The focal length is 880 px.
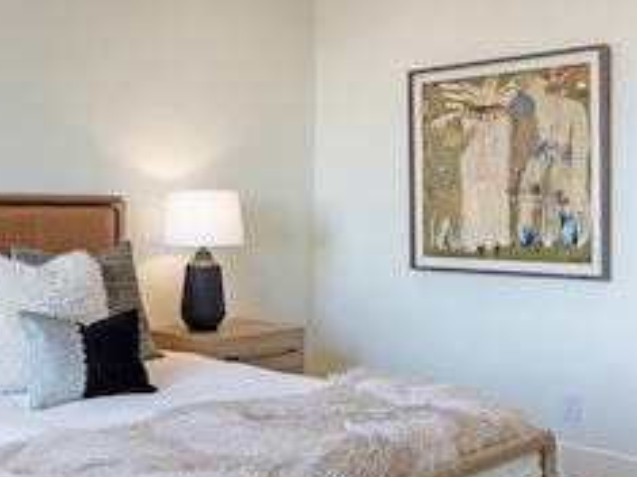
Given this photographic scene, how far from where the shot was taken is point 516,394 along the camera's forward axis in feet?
13.8

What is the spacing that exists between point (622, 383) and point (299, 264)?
1.83 metres

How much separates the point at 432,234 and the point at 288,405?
207 cm

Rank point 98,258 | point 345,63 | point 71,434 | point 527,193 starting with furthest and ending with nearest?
point 345,63, point 527,193, point 98,258, point 71,434

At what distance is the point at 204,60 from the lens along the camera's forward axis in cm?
439

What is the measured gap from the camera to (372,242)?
473 cm

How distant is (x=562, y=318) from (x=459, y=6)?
5.20 ft

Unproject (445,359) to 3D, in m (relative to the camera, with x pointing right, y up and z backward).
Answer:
(0.63, -0.60, -4.46)

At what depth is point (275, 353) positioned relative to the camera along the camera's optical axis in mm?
4078

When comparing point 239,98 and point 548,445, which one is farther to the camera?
point 239,98

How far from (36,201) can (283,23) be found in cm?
185

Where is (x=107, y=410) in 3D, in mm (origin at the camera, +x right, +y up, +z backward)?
(-624, -504, -2555)

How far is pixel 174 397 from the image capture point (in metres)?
2.77

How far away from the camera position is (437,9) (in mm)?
4440

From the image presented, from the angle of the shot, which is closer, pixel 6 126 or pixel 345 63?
pixel 6 126

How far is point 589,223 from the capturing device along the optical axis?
3908mm

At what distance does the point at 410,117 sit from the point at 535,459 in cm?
229

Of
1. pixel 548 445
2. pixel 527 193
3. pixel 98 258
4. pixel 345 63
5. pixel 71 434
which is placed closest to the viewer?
pixel 71 434

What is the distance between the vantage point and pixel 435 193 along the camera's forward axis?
4.42m

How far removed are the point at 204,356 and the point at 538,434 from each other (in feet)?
5.28

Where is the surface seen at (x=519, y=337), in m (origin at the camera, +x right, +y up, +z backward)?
(0.93, -0.46, -4.19)

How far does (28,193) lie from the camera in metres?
3.65

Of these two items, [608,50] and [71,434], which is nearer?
[71,434]
